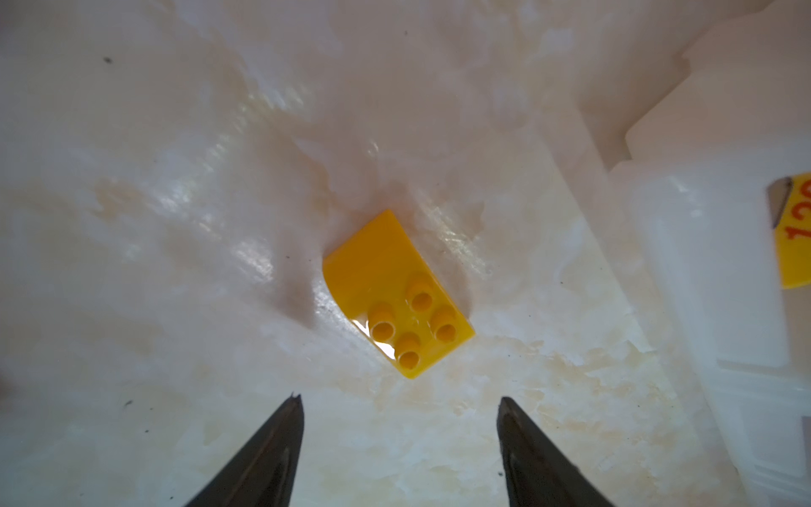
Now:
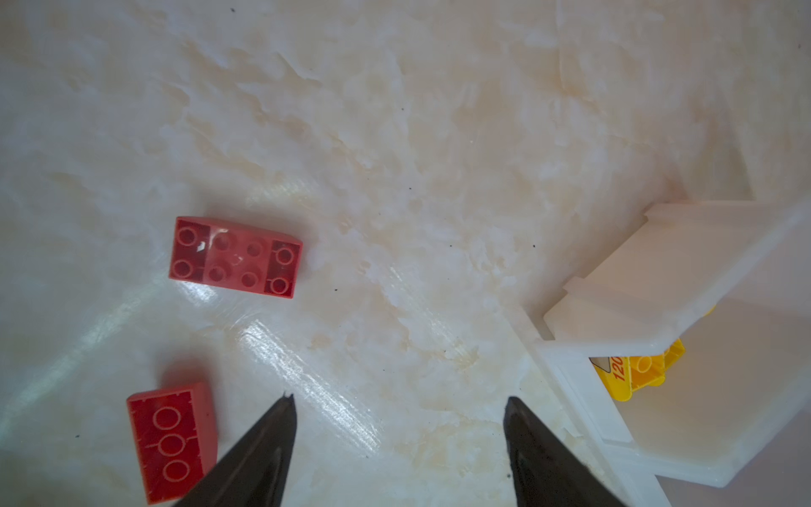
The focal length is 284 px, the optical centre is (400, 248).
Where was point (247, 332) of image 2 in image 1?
out of view
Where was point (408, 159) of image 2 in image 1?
out of view
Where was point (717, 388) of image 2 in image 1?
out of view
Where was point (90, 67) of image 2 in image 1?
out of view
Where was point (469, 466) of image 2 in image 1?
[469, 402]
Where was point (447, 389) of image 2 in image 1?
hidden
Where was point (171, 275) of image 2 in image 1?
out of view
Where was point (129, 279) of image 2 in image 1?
out of view
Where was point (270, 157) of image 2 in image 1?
out of view
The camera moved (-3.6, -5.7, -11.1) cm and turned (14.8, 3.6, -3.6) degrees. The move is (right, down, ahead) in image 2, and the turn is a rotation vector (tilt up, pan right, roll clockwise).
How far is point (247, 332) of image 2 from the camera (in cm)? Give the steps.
Same point in image 1: out of view, so can't triangulate
Depth ≈ 18.3 cm
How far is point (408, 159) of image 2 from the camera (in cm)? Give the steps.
Same point in image 1: out of view, so can't triangulate
Depth ≈ 18.7 cm
